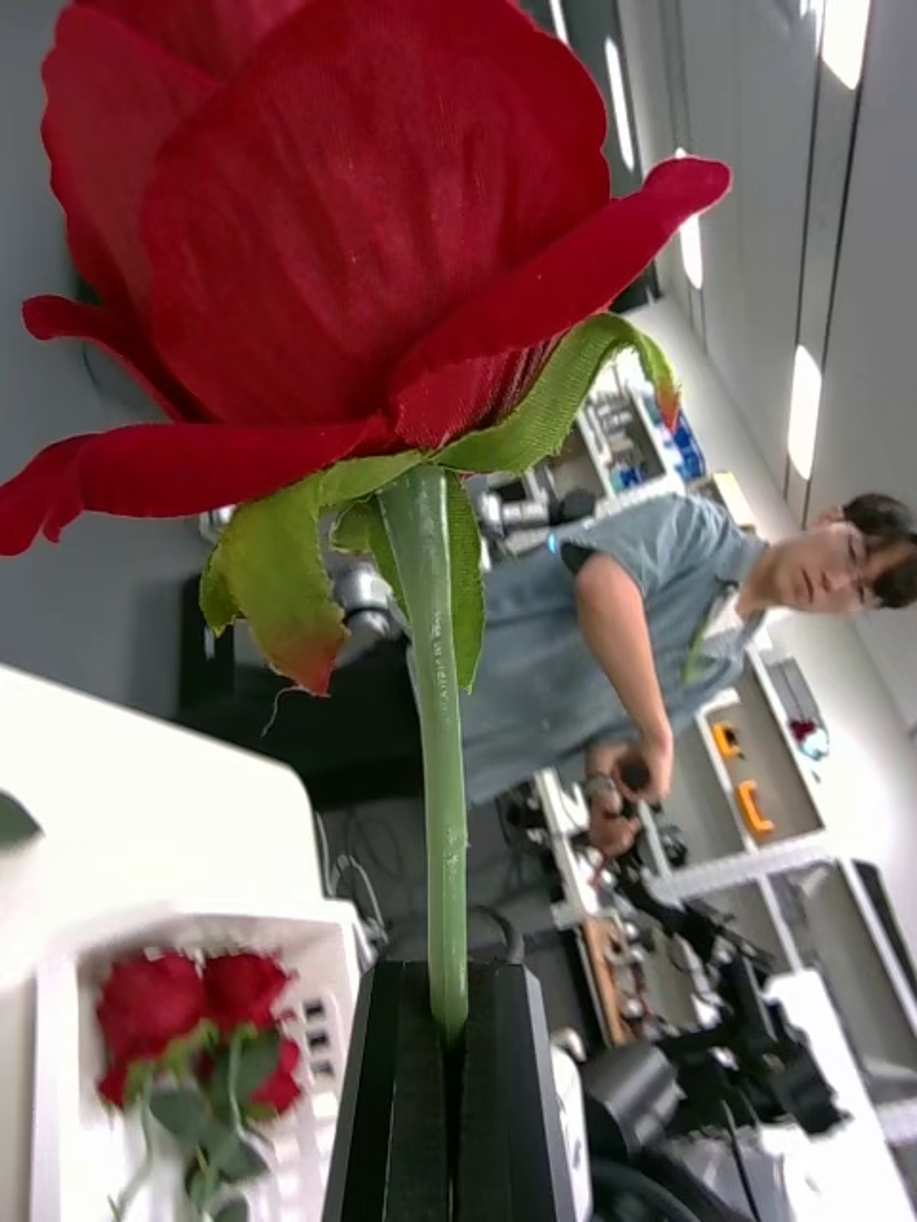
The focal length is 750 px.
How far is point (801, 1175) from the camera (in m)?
2.254
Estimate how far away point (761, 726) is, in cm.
556.5
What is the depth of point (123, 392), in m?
2.339
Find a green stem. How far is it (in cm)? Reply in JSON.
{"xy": [132, 1186], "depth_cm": 50.5}
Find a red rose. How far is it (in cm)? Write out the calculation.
Position in the image: (247, 986)
Opposite edges: (207, 999), (287, 982)
Apparent size = √((287 − 207)² + (999 − 982)²) = 82 px
Real size ≈ 6.5 cm
Distance from the camera = focal length × real size / apparent size = 750 × 6.5 / 82 = 59.5 cm
